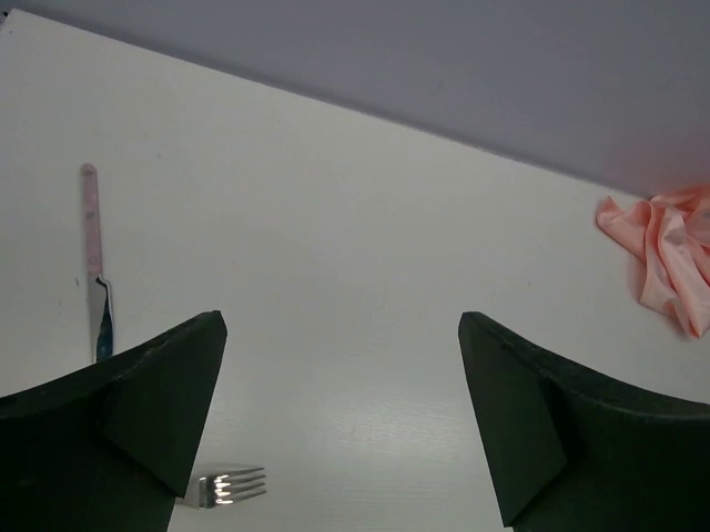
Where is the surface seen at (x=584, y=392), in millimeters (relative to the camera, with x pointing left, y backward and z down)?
(-40, -77, 22)

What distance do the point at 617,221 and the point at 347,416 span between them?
50.1 centimetres

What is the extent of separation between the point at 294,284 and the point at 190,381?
33.1 cm

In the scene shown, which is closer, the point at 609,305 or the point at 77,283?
the point at 77,283

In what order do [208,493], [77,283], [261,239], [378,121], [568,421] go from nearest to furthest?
[568,421], [208,493], [77,283], [261,239], [378,121]

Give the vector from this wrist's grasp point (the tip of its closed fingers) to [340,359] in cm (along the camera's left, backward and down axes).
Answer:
(1.2, -29.0, 7.2)

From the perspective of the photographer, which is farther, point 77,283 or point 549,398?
point 77,283

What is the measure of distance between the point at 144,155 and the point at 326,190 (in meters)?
0.196

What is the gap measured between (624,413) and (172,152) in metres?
0.486

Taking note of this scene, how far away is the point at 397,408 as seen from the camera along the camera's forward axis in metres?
0.440

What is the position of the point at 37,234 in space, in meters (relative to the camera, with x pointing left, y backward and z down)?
(0.291, -0.389, -0.034)

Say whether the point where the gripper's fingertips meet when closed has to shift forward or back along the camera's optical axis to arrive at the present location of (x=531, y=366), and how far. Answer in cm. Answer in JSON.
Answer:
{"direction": "back", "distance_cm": 5.6}

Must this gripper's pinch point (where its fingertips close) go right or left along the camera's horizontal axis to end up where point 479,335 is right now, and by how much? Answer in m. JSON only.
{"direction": "right", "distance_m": 0.042}

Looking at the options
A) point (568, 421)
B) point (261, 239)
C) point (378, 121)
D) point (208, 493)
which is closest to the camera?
point (568, 421)

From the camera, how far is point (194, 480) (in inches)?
14.20

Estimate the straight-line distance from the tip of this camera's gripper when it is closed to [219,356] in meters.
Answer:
0.044

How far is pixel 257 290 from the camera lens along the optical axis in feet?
1.434

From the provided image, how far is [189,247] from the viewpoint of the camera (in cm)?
43.0

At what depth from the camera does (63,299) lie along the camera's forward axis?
0.378m

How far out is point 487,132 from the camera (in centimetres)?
59.1

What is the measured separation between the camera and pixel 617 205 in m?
0.662

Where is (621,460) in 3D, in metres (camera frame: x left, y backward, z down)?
(-0.037, -0.060, 0.026)

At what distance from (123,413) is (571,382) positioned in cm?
8.9

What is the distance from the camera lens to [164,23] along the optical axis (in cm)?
47.4

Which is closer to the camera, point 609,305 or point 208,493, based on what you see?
point 208,493

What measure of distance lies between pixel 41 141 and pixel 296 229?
0.859 ft

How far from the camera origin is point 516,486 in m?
0.101
